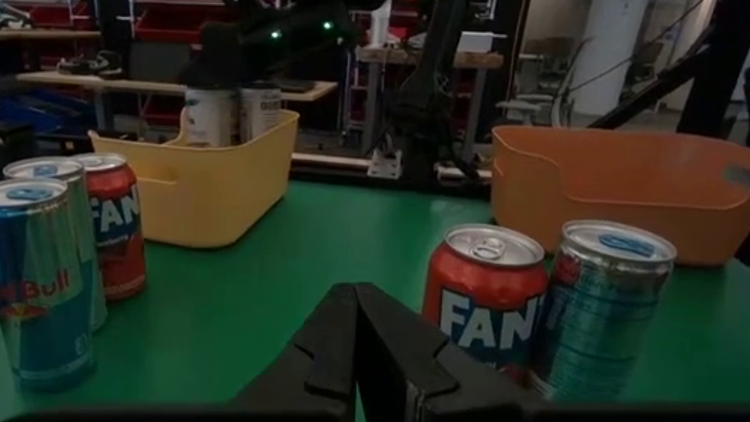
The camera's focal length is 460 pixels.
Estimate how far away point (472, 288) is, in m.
0.25
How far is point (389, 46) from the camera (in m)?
2.66
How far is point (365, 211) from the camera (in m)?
0.65
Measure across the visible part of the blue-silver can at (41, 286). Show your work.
Actual size ≈ 14.3 cm
Endpoints: (15, 179), (67, 387)
Size in the image = √((67 − 15)² + (387 − 179)²) = 214 px
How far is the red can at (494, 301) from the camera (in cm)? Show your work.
Actual size ≈ 6.1 cm
Endpoints: (427, 286), (539, 312)
Size in the image = √((539 − 427)² + (312 − 286)²) = 115 px
Distance = focal length × actual size / size in the image = 460 × 6.1 / 115 = 24.4 cm
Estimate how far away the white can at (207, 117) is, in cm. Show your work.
Actual size ≈ 6.7 cm
Endpoints: (187, 117), (238, 117)
Size in the image = 238 − 187 = 51 px
Distance = focal length × actual size / size in the image = 460 × 6.7 / 51 = 60.4 cm
